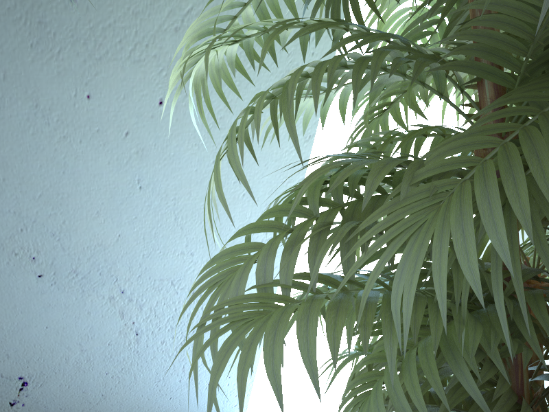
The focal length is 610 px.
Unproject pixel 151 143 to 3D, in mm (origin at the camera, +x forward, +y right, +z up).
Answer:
(1503, -303, 153)

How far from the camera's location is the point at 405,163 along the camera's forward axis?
52cm

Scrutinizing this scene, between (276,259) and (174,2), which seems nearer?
(174,2)

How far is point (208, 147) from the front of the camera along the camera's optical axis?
5.08 feet

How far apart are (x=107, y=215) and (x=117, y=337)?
0.52 m

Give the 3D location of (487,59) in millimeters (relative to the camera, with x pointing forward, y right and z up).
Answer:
(542, 189, 130)

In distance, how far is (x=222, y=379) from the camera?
223 centimetres

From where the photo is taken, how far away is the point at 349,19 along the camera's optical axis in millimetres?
811

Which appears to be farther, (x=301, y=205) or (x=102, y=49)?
(x=102, y=49)

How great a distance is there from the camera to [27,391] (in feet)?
6.59

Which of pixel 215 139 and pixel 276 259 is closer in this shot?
pixel 215 139

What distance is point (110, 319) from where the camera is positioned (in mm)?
1879

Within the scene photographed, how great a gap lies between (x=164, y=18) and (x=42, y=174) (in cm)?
49

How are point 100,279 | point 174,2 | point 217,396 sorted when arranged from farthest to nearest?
point 217,396
point 100,279
point 174,2

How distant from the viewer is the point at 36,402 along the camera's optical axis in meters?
2.06

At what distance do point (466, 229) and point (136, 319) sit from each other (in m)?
1.64

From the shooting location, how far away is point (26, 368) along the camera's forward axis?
1.93 m

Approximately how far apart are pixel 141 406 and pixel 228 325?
192 cm

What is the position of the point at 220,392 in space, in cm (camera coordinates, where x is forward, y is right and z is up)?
(228, -20, -70)

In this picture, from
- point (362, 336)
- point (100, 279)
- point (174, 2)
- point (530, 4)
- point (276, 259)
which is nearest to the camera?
point (362, 336)

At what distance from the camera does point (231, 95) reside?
147 centimetres

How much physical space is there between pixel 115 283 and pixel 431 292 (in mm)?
1307

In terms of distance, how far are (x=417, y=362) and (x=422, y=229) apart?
0.96ft
